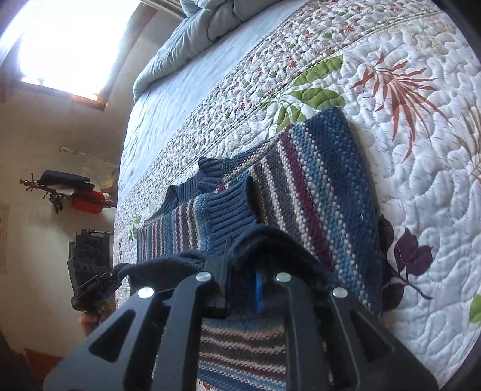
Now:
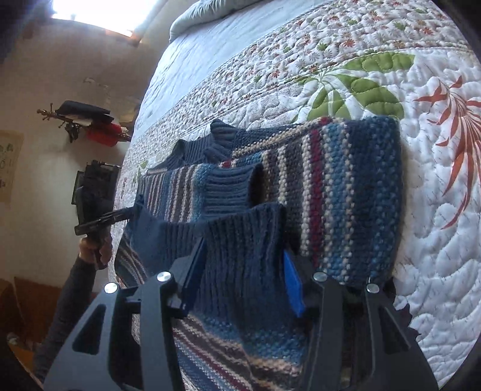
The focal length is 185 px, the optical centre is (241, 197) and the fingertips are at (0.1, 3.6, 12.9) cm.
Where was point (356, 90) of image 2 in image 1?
[306, 98]
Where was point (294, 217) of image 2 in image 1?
[285, 201]
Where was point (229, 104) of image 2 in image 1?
[209, 143]
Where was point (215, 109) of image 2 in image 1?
[196, 151]
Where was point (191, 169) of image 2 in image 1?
[191, 202]
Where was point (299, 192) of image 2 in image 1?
[284, 181]
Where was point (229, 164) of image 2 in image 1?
[223, 187]
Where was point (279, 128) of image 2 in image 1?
[257, 147]
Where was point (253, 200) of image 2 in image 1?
[252, 203]
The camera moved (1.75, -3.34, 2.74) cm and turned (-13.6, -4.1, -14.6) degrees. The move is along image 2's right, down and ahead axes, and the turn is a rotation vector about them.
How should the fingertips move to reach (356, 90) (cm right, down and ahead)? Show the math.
Same point in image 1: (306, 98)
Lens distortion: too large to triangulate
Estimated depth ~ 11.3 cm
Right of the camera ~ 9.6 cm
Down from the camera ~ -9.0 cm
Offset = (right, down, depth) - fingertips = (9.6, -9.0, 11.3) - (0.1, 3.6, 12.9) = (9.5, -12.6, -1.6) cm
Is that point where the fingertips would close? no
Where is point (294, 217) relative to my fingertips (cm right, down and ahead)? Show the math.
Same point in image 1: (285, 201)
Lens distortion: small
Without the rotation = (285, 201) rotated by (13.6, 4.1, 14.6) degrees = (303, 170)
Parallax in y = 170 - 217 = -47 px
Pixels from centre = 170 - 197 = -27 px
Depth = (focal length * move down - pixels from centre * move ahead) / parallax = (185 * (-3.34) - (-27) * 2.74) / (-47) = (-617.9 - (-73.98)) / (-47) = -543.92 / (-47) = 11.6 cm
Right of the camera = (x - centre x) * depth / focal length = (294 - 241) * 11.6 / 185 = 3.3 cm
Down from the camera = (y - centre y) * depth / focal length = (217 - 197) * 11.6 / 185 = 1.3 cm
Offset = (right, down, depth) - fingertips = (3.3, 1.3, 11.6) - (0.1, 3.6, 12.9) = (3.2, -2.3, -1.3) cm
Is that point where the fingertips would close? no
